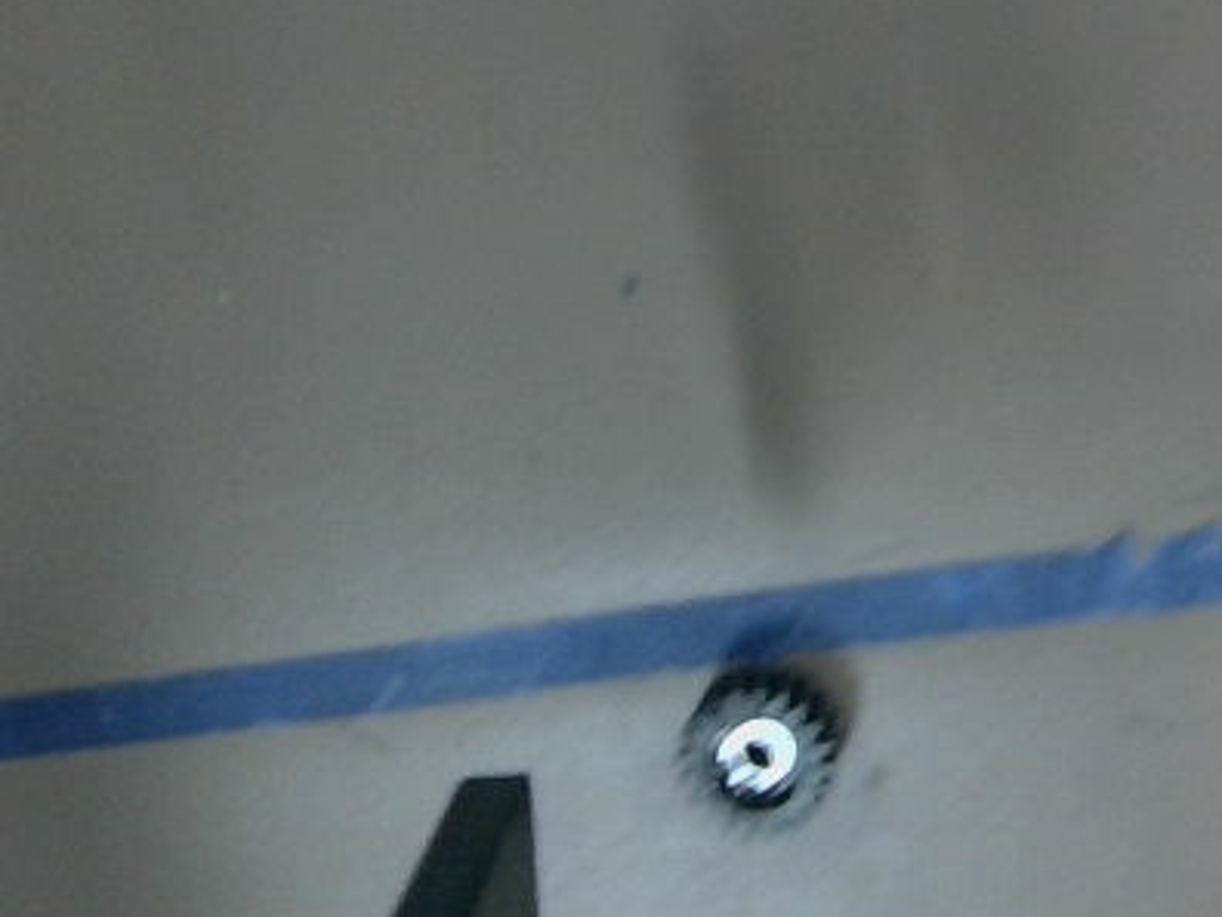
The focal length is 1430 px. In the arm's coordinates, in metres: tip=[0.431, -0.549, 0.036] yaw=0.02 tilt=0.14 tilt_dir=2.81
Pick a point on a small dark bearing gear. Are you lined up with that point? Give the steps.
Small dark bearing gear: at (760, 742)
Where the gripper would land: (922, 693)
Error right in the image ≈ -0.023 m
Error up in the image ≈ -0.008 m
Image right, in the arm's axes = (cos(yaw), sin(yaw)) = (cos(0.02), sin(0.02)) = (1.000, 0.020)
Image up, in the arm's axes = (-sin(yaw), cos(yaw)) = (-0.020, 1.000)
Move = error right * image right + error up * image up = -0.023 * (1.000, 0.020) + (-0.008) * (-0.020, 1.000) = (-0.023, -0.008) m
Target = tip + move = (0.431, -0.549) + (-0.023, -0.008) = (0.408, -0.557) m
Length of the move = sqrt((-0.023)^2 + (-0.008)^2) = 0.024 m
Lined up (within 0.02 m)? 0.024 >= 0.02, so no
